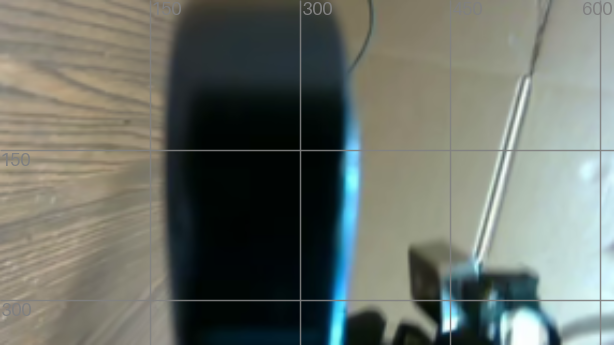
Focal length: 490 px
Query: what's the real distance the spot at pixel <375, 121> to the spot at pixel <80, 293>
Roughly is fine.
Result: 86 centimetres
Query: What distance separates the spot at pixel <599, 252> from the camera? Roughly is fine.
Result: 106 centimetres
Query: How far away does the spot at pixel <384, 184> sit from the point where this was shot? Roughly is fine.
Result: 108 centimetres
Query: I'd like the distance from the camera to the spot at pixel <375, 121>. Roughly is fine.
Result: 107 centimetres
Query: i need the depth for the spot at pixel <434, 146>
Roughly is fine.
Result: 107 centimetres
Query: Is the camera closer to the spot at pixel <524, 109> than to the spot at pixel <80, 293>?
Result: No
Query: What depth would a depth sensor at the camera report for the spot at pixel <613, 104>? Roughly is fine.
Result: 103 centimetres
